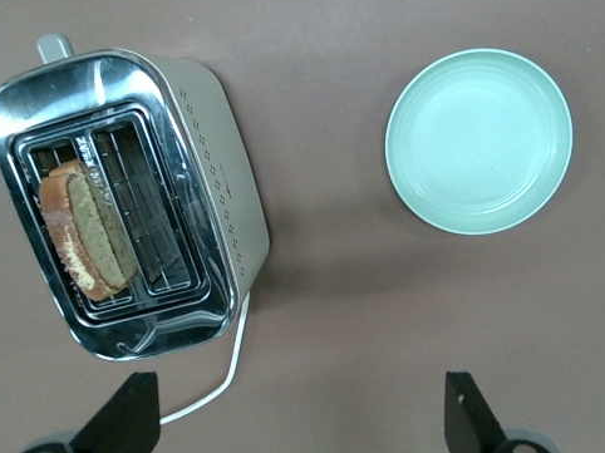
If only the left half of the picture were blacked out, would the pale green plate located at (478,139) be mostly blacked out too? -> no
Would the pale green plate located at (478,139) get closer to the centre if the camera's view shifted right? -> yes
